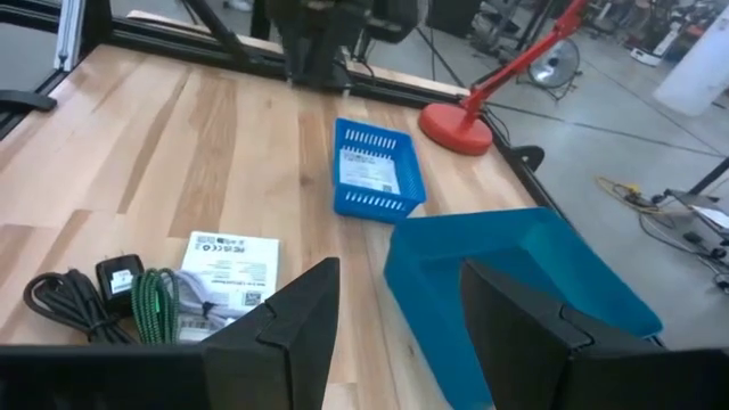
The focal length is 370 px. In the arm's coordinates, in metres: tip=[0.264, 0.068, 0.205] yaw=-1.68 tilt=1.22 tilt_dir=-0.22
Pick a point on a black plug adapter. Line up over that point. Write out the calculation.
Black plug adapter: pixel (117, 269)
Where the gripper would land: below the image
Error right in the image ≈ -0.156 m
Error up in the image ≈ 0.116 m
Image right, in the arm's axes = (cos(yaw), sin(yaw)) = (cos(-1.68), sin(-1.68)) = (-0.109, -0.994)
Image up, in the arm's axes = (-sin(yaw), cos(yaw)) = (0.994, -0.109)
Move = error right × image right + error up × image up = -0.156 × (-0.109, -0.994) + 0.116 × (0.994, -0.109) = (0.132, 0.142) m
Goal = tip + move = (0.264, 0.068) + (0.132, 0.142) = (0.396, 0.210) m
Length of the move = √(0.132² + 0.142²) = 0.194 m
Lined up already (within 0.02 m)? 0.194 ≥ 0.02, so no
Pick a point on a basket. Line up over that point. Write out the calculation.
Basket: pixel (378, 180)
Where the gripper would land: below the image
Error right in the image ≈ 0.077 m
Error up in the image ≈ 0.358 m
Image right, in the arm's axes = (cos(yaw), sin(yaw)) = (cos(-1.68), sin(-1.68)) = (-0.109, -0.994)
Image up, in the arm's axes = (-sin(yaw), cos(yaw)) = (0.994, -0.109)
Move = error right × image right + error up × image up = 0.077 × (-0.109, -0.994) + 0.358 × (0.994, -0.109) = (0.347, -0.116) m
Goal = tip + move = (0.264, 0.068) + (0.347, -0.116) = (0.611, -0.048) m
Length of the move = √(0.347² + (-0.116)²) = 0.366 m
Lined up already (within 0.02 m)? 0.366 ≥ 0.02, so no
